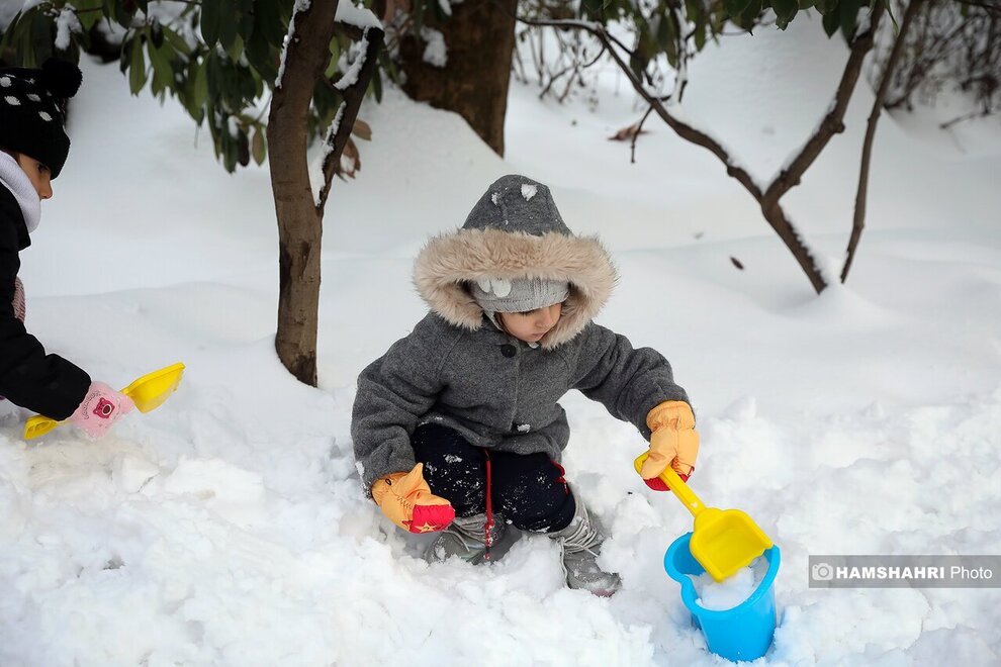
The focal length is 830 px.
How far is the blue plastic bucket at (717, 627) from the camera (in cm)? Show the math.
Endpoints: (678, 538), (763, 656)
Physical size: about 19.2 cm
Size in pixels = sqrt((763 - 678)^2 + (656 - 538)^2) = 145 px
Depth = focal length * physical size / size in pixels = 830 * 19.2 / 145 = 109.9 cm
